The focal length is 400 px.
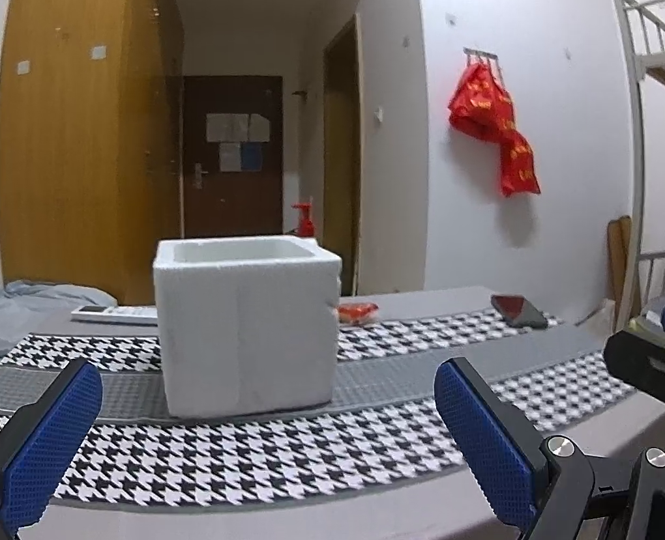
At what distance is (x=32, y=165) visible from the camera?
126.4cm

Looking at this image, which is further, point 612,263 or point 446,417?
point 612,263

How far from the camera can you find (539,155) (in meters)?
1.776

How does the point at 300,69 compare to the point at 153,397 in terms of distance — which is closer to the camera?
the point at 153,397

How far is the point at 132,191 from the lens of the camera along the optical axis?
168.5 centimetres

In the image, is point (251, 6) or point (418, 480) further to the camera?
point (251, 6)

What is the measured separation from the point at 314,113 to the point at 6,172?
259.4 cm

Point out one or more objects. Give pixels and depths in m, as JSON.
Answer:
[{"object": "remote", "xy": [113, 313], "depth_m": 0.611}, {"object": "small red soft packet", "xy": [357, 310], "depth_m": 0.678}, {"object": "white foam box", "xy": [248, 325], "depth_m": 0.370}, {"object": "houndstooth cloth", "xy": [238, 449], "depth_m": 0.338}]

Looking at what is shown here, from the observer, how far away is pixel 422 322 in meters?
0.682

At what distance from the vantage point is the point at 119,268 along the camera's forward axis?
147.2cm

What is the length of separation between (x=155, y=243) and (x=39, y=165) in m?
1.087

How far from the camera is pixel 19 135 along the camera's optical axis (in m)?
1.216

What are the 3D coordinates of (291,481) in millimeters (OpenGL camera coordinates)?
(-28, -176, -301)

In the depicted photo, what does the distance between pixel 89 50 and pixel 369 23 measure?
1549 millimetres

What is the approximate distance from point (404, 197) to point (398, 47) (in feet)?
2.462

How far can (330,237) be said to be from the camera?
3.200 meters

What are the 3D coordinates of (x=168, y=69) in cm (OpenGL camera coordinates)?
(-122.1, 155.0, -262.4)

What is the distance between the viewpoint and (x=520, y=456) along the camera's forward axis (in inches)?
2.90
